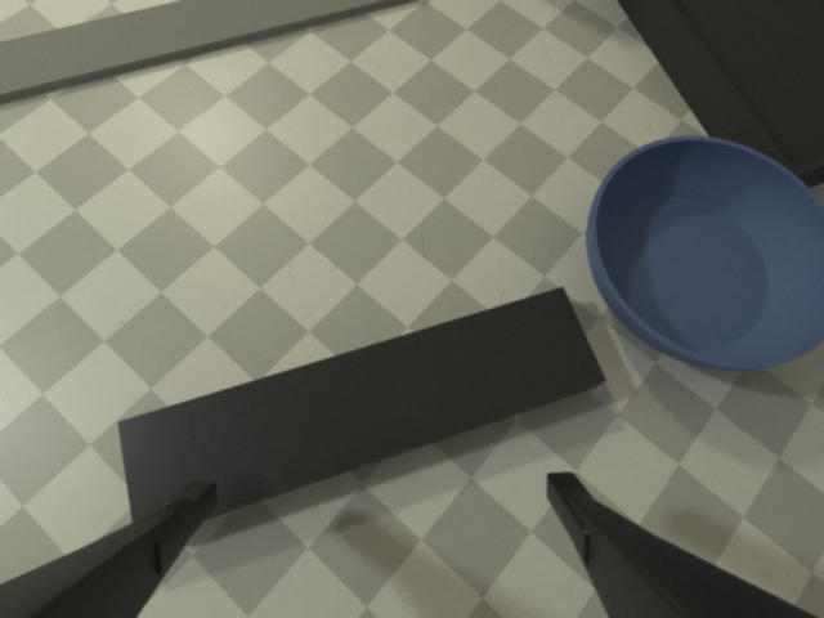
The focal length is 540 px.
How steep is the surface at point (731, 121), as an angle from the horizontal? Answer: 90 degrees
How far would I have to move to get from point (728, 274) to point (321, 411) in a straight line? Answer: 6 in
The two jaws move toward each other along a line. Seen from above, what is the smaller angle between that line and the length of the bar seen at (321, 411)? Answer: 17 degrees
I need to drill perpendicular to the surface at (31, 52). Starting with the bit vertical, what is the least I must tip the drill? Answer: 0 degrees
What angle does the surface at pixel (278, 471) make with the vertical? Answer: 90 degrees
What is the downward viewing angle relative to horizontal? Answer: 69 degrees
